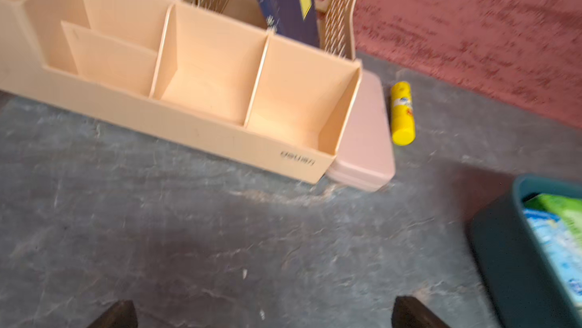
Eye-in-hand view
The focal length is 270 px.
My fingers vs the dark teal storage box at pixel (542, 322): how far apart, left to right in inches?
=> Just about 8.1 inches to the right.
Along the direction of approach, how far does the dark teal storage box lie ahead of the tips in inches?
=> 2.6 inches along the approach axis.
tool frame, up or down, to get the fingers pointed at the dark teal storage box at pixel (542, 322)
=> Move the gripper down.
